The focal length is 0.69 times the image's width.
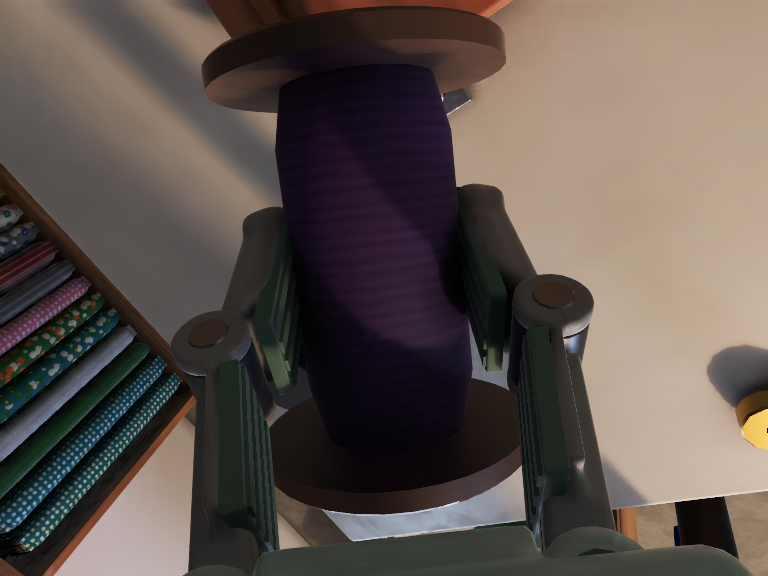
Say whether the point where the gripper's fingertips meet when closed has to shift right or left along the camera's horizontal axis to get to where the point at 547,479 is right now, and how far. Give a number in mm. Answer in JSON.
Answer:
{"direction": "right", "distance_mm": 25}

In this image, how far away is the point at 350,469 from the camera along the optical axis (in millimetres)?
122

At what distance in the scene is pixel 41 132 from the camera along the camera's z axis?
28.1 cm

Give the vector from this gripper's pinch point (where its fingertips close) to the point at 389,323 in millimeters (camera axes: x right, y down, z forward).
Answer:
(3, 14, -17)

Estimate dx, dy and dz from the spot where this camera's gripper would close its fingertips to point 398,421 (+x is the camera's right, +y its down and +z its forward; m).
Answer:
(0.005, 0.037, -0.012)

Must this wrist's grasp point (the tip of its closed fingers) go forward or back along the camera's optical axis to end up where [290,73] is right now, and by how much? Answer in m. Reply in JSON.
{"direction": "back", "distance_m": 0.024}

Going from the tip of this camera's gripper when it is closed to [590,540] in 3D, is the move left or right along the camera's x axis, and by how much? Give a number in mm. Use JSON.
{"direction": "right", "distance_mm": 27}

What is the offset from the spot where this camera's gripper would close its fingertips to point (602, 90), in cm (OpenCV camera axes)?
(7.9, -6.5, 5.4)

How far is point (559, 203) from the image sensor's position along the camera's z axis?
8.56 inches

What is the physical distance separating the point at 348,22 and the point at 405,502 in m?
0.094

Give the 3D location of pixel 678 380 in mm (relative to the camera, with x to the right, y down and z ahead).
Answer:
(136, 43, 246)

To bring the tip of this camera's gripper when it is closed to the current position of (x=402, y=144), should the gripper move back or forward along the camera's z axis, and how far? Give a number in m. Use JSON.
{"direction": "back", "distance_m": 0.022}

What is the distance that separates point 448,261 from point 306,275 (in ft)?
0.109

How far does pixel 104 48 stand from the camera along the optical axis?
0.242 meters

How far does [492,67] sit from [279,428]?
0.361ft

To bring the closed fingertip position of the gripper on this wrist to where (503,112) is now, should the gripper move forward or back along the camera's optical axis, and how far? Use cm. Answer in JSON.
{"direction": "forward", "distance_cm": 6.8}

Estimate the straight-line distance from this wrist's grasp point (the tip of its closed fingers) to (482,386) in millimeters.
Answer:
55

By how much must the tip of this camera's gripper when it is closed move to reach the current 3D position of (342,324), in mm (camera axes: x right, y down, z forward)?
(-8, 14, -15)

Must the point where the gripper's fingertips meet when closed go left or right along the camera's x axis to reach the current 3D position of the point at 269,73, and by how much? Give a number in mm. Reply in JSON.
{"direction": "left", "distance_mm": 22}

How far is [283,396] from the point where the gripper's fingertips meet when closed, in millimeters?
193
